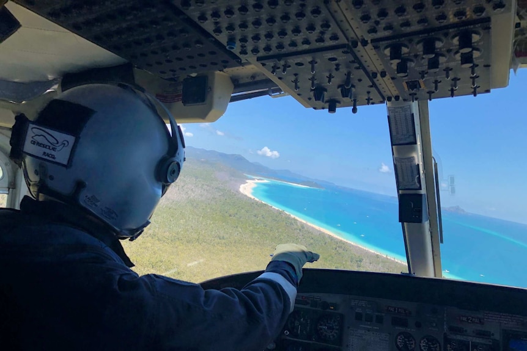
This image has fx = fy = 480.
Measure how far the cockpit gauge at 299,325 and the tan flight glove at 294,256 are from each other. (in cm)
Answer:
52 cm.
Can you estimate how wide the white flight helmet at 101,154 actually is in cm?
Answer:
22 cm.
will need to grip the cockpit gauge at 299,325, how wide is it
(in cm)
Answer:
8 cm.
More than 20 cm wide: is that true of the tan flight glove?
Answer:
No.
